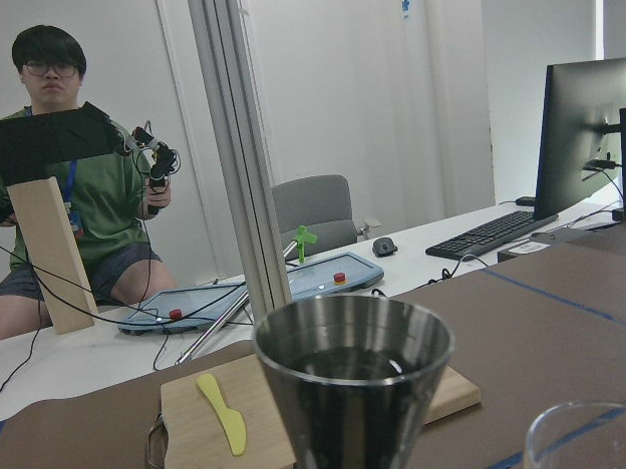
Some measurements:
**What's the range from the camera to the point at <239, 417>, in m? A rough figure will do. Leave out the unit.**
0.52

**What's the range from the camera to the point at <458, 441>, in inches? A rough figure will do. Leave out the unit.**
18

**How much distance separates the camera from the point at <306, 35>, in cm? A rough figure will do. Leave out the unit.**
262

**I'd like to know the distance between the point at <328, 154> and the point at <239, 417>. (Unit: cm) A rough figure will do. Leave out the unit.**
237

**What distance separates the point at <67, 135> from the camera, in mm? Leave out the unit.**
1131

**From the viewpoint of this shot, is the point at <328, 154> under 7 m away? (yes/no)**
yes

